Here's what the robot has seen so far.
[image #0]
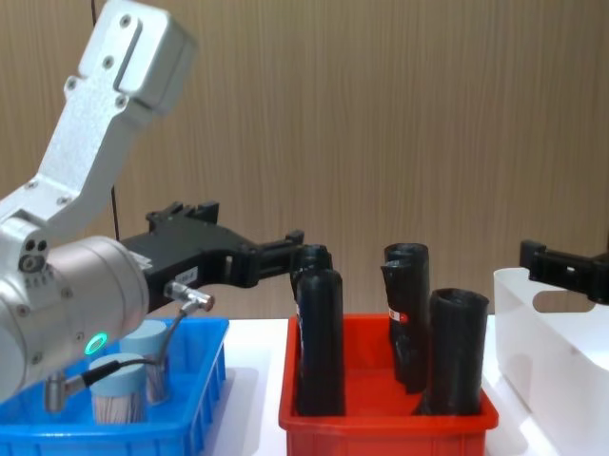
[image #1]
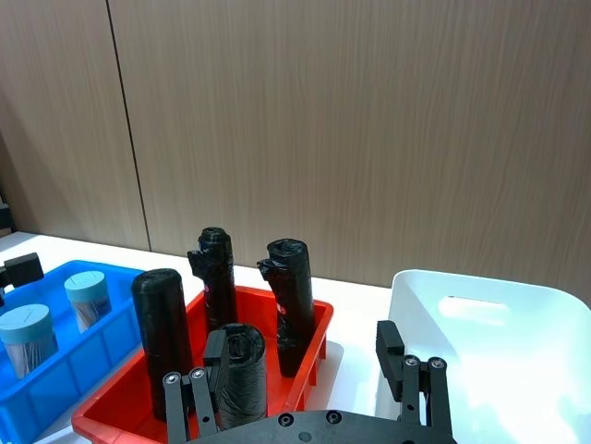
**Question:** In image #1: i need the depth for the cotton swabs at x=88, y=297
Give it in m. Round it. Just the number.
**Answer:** 0.47

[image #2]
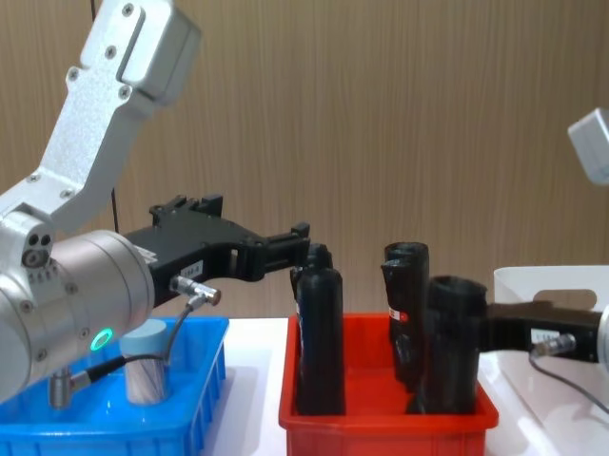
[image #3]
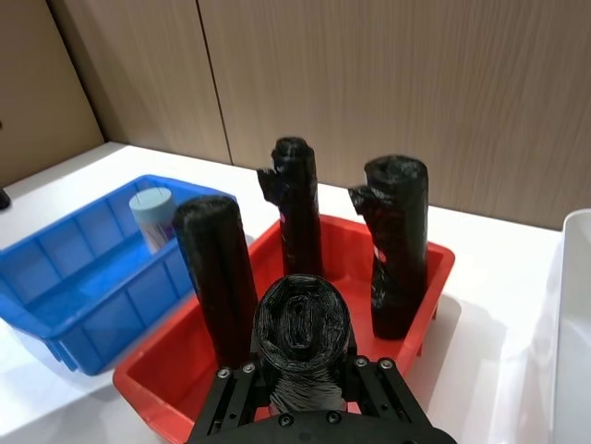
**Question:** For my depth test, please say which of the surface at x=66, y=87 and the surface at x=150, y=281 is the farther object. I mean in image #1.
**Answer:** surface at x=66, y=87

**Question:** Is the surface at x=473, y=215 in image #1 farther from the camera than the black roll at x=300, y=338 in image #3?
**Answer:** yep

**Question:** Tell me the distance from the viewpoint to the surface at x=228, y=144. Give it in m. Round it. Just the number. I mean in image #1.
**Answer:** 0.62

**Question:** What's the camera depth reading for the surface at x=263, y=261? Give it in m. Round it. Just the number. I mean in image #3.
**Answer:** 0.37

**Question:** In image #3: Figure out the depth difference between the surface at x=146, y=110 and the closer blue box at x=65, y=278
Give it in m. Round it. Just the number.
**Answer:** 0.29

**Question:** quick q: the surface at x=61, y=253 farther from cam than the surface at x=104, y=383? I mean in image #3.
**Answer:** yep

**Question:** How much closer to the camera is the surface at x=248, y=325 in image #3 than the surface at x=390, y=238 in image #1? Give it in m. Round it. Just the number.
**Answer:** 0.31

